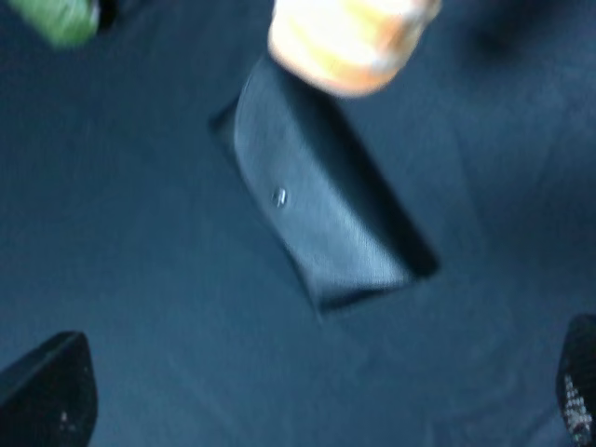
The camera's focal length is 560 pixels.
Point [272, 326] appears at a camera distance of 0.375 m.
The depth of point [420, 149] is 0.371 m.
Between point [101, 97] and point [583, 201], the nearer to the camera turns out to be point [583, 201].
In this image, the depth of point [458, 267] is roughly 0.359 m.
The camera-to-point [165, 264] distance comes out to 0.392 m.
